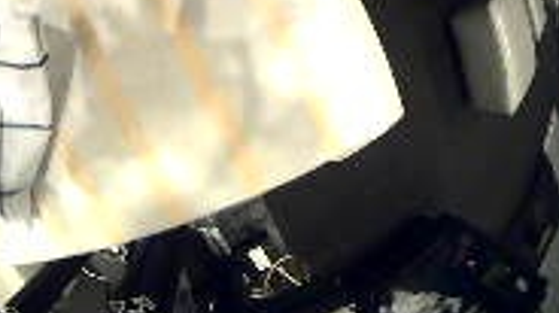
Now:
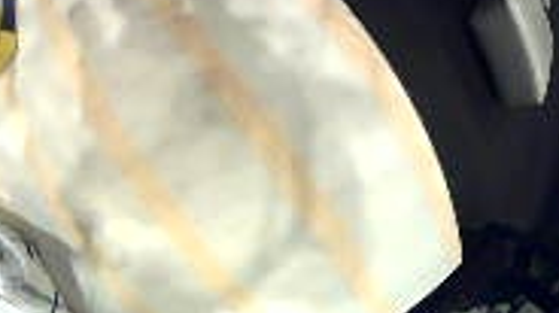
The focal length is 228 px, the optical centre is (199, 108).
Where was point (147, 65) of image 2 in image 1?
out of view
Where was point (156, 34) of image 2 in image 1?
out of view
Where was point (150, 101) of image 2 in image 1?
out of view
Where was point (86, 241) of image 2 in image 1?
[86, 23]
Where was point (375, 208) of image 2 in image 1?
[307, 10]
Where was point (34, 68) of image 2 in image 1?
out of view
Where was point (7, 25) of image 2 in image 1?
out of view
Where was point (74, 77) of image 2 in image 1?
out of view
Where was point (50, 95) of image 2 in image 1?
out of view
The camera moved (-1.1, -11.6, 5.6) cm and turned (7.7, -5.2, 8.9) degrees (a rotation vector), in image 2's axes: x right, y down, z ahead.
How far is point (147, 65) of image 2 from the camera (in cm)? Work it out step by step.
Match in image 1: out of view, so can't triangulate
Depth: about 12.1 cm
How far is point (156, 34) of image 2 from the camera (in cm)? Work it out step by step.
Match in image 1: out of view, so can't triangulate
Depth: about 12.2 cm
